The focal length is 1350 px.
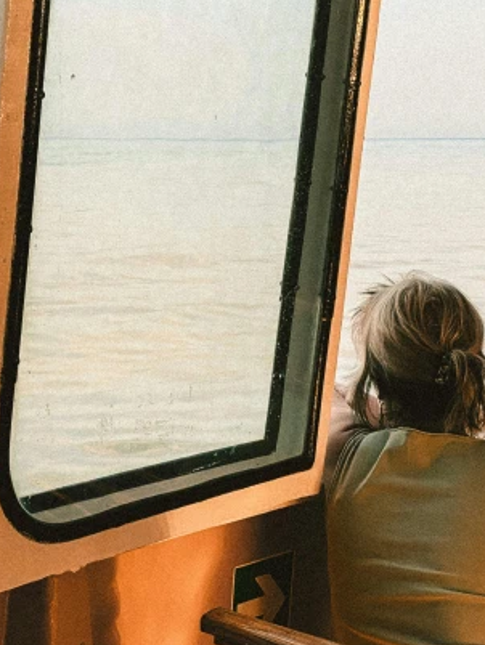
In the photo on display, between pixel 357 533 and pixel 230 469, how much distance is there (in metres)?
0.31

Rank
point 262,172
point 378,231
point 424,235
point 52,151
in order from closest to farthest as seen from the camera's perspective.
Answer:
1. point 52,151
2. point 262,172
3. point 378,231
4. point 424,235

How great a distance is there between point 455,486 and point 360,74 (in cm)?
87

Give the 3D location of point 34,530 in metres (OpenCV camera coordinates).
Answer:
(-0.37, 0.36, 2.39)

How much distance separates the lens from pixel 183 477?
273 centimetres

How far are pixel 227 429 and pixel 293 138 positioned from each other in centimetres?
62

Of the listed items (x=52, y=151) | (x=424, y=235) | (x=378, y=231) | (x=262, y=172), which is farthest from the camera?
(x=424, y=235)

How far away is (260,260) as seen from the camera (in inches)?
112

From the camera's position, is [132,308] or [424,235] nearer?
[132,308]

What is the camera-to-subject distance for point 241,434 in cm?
288

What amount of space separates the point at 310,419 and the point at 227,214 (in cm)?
51

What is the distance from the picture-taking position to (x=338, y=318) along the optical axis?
9.67 feet

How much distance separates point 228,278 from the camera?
2.78 metres

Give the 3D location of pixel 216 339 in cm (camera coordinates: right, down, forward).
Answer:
(-5, 3, 279)

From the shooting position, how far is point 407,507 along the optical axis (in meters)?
2.63

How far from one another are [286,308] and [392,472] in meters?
0.45

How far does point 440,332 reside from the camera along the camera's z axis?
270cm

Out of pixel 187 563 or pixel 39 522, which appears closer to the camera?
pixel 39 522

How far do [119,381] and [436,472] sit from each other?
24.7 inches

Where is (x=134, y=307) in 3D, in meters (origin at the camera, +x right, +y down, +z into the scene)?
(-0.21, -0.03, 2.59)

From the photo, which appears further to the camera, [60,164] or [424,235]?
[424,235]

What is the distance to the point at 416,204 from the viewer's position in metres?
4.82

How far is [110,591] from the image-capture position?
9.11 feet
